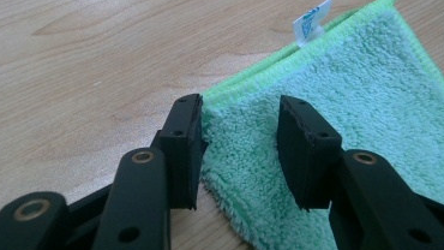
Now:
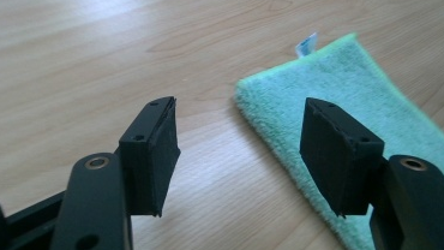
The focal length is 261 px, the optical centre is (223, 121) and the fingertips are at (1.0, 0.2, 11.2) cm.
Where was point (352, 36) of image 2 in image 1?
[389, 0]
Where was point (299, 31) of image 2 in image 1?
out of view
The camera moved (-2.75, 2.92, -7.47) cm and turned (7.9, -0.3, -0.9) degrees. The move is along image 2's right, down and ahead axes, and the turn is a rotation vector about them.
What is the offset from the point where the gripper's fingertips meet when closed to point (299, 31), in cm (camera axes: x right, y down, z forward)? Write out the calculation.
In image 1: out of view, so can't triangulate
Depth by eye ~ 24.0 cm
Right of the camera = (x - centre x) * depth / focal length = (299 - 223) * 24.0 / 261 = 7.0 cm
Down from the camera = (y - centre y) * depth / focal length = (31 - 121) * 24.0 / 261 = -8.3 cm
From the fingertips = (right, down, depth) - fingertips = (7.0, -8.3, 24.0) - (1.0, 0.2, 11.2) = (6.0, -8.5, 12.8) cm
Between the fingers? no
